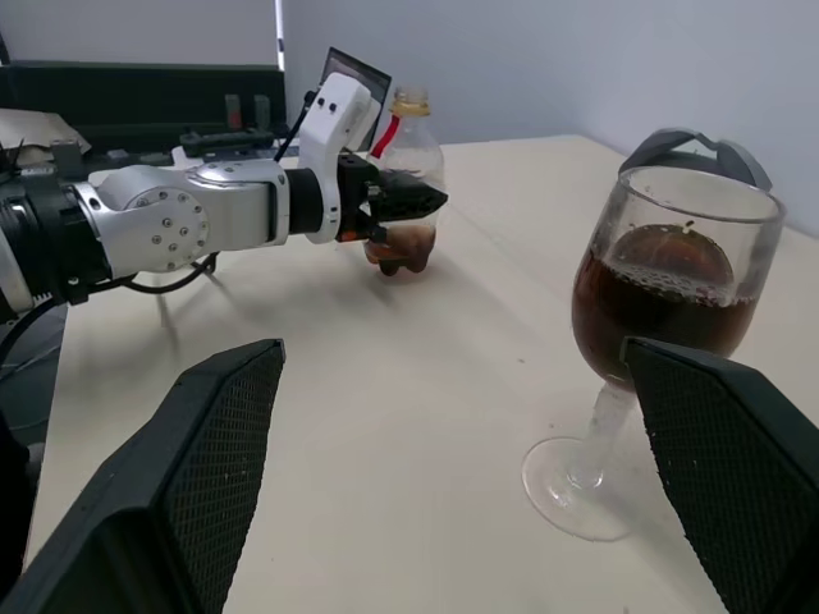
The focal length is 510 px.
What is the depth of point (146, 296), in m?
0.433
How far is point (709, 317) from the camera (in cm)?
19.4
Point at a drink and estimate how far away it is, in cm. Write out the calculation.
Location: (660, 287)
Endpoints: (573, 326), (732, 276)
Apparent size = sqrt((732 - 573)**2 + (326 - 276)**2) = 167 px
True size ~ 6.6 cm
Depth = focal length * true size / apparent size = 510 * 6.6 / 167 = 20.2 cm
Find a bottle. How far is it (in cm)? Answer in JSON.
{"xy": [407, 147], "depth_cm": 44.5}
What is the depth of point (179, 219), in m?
0.327
